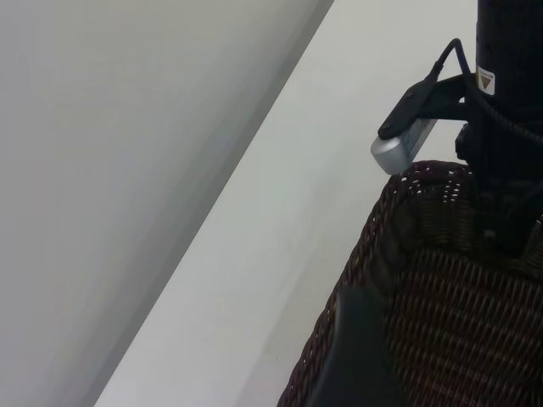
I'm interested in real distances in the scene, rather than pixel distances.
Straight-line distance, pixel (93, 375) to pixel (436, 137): 0.559 m.
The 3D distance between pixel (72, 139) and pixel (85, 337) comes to 0.272 m.
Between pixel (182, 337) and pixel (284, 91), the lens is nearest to pixel (182, 337).
